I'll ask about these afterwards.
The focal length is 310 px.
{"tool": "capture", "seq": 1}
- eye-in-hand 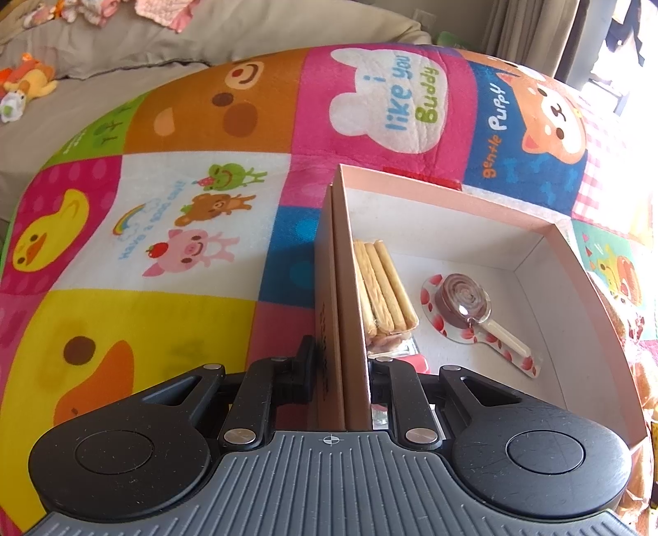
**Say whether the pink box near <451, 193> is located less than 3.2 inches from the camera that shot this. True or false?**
False.

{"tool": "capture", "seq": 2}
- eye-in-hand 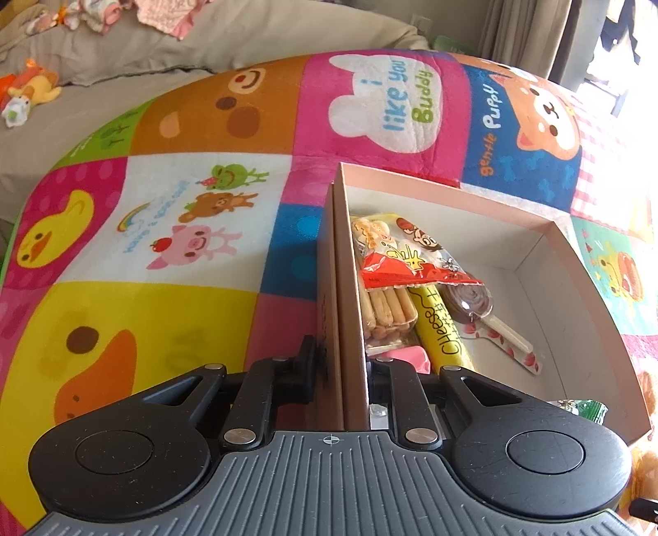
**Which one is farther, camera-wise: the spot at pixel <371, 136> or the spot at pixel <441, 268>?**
spot at pixel <371, 136>

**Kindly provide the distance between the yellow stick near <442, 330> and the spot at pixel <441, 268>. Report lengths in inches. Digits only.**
1.4

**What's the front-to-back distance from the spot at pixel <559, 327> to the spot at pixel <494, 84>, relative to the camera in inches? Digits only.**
4.5

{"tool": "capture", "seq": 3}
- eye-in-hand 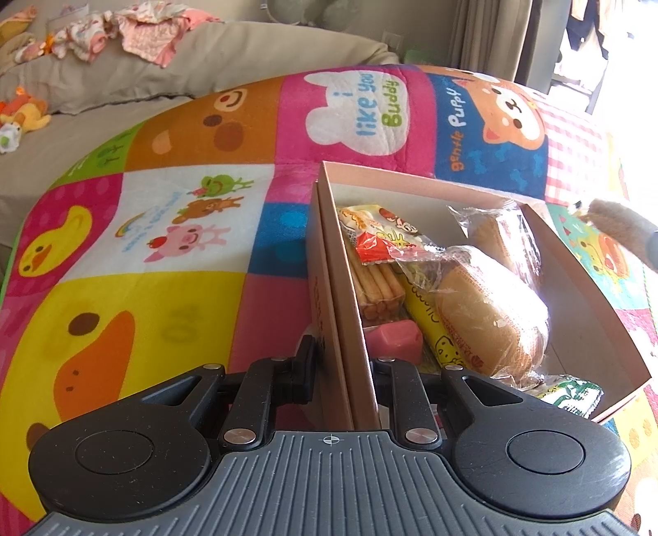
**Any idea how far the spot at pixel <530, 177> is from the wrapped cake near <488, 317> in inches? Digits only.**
14.7

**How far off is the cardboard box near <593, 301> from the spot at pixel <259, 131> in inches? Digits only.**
14.3

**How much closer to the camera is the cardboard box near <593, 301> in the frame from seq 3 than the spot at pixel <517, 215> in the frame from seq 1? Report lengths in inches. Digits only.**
2.0

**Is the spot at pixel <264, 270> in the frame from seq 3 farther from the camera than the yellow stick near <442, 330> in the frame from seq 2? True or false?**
True.

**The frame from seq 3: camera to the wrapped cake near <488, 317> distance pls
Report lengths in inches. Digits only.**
4.9

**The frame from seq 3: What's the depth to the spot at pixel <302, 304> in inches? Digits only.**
7.3

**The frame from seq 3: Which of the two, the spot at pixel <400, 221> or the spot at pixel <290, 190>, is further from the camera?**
spot at pixel <290, 190>

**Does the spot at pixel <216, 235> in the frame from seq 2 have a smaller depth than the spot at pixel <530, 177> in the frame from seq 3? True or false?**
True.

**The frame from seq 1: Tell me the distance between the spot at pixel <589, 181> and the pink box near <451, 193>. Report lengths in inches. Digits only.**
13.0

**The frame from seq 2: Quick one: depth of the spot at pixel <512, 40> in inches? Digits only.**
20.7

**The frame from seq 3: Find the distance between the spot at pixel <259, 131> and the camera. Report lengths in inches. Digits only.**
12.8

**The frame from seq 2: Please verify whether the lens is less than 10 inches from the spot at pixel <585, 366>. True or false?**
True.

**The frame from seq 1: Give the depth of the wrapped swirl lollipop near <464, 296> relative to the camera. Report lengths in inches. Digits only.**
8.0

